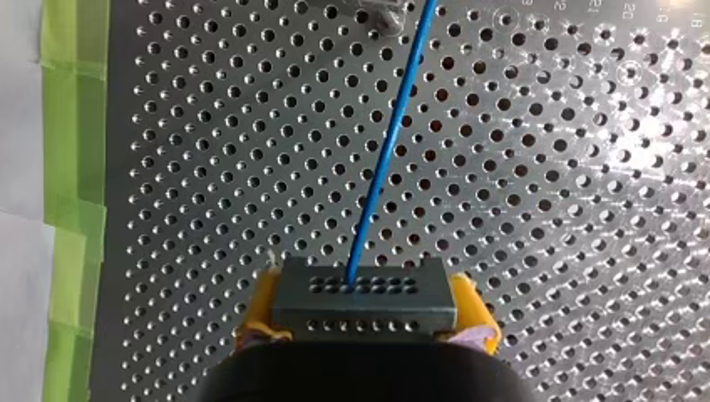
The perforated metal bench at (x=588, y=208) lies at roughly 33.3 cm from the camera.
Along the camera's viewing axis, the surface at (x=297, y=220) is 36.3 cm out.
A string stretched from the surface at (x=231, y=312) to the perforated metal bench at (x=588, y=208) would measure 26.7 cm.
